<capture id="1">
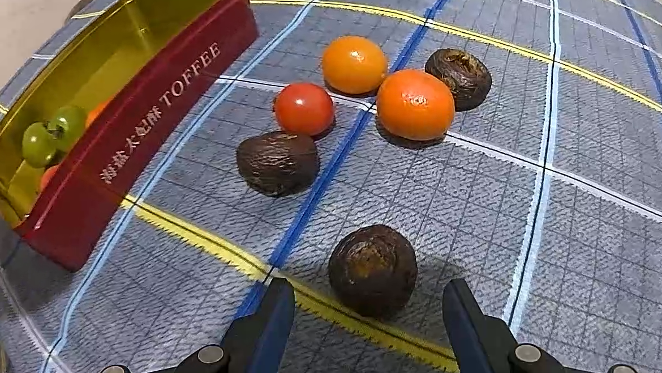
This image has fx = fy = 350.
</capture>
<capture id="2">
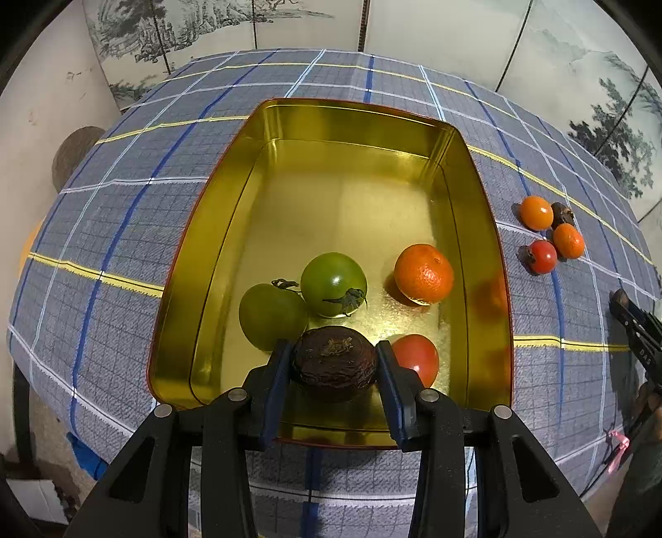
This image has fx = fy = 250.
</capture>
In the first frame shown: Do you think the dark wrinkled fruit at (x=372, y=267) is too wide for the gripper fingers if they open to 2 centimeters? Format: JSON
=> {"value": true}
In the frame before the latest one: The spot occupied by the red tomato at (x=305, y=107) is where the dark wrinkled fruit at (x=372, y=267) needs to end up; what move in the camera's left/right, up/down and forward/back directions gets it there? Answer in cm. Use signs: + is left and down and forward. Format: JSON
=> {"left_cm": 3.3, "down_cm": -6.9, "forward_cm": 4.8}
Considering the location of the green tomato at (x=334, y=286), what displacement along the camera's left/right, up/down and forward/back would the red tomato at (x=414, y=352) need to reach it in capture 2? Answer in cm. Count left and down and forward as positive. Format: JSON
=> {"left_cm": 4.1, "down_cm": -3.3, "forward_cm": 0.7}
